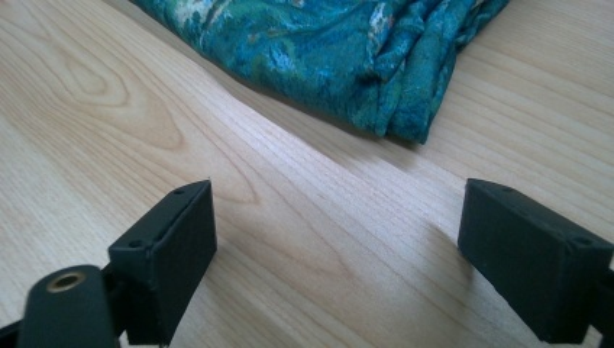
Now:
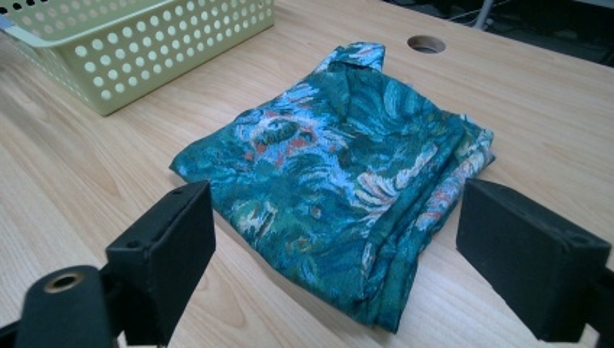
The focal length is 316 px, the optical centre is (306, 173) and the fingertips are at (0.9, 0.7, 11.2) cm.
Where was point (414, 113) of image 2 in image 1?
out of view
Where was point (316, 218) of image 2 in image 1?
[297, 7]
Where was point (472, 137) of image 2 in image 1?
out of view
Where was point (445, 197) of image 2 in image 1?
out of view
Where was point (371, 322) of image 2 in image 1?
[384, 125]
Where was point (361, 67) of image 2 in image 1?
out of view
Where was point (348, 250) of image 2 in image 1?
[346, 16]
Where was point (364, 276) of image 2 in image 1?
[373, 40]
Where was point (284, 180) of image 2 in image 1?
out of view
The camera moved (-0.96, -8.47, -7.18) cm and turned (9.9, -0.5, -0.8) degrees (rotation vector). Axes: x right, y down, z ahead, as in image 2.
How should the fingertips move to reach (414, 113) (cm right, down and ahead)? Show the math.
Match in image 1: out of view, so can't triangulate
Estimated depth: about 27.3 cm
Right of the camera = (x - centre x) * depth / focal length = (414 - 306) * 27.3 / 316 = 9.3 cm
Down from the camera = (y - centre y) * depth / focal length = (113 - 173) * 27.3 / 316 = -5.2 cm
Offset = (right, down, depth) - fingertips = (9.3, -5.2, 27.3) - (0.9, 0.7, 11.2) = (8.4, -5.9, 16.1) cm
If I closed now, would that point be between the fingertips? no
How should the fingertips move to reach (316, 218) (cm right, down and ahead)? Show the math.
Match in image 1: (297, 7)
Lens distortion: small
Without the rotation = (297, 7) rotated by (-9.9, 0.5, 0.8) degrees = (302, 71)
Shift in y = 71 - 218 = -147 px
Pixels from centre = 71 - 173 = -102 px
Depth = (focal length * move down - pixels from centre * move ahead) / shift = (316 * (-8.47) - (-102) * (-7.18)) / (-147) = (-2676.52 - 732.36) / (-147) = -3408.88 / (-147) = 23.2 cm
Right of the camera = (x - centre x) * depth / focal length = (316 - 306) * 23.2 / 316 = 0.7 cm
Down from the camera = (y - centre y) * depth / focal length = (218 - 173) * 23.2 / 316 = 3.3 cm
Offset = (right, down, depth) - fingertips = (0.7, 3.3, 23.2) - (0.9, 0.7, 11.2) = (-0.2, 2.6, 12.0) cm
If I closed now, would that point be between the fingertips? no
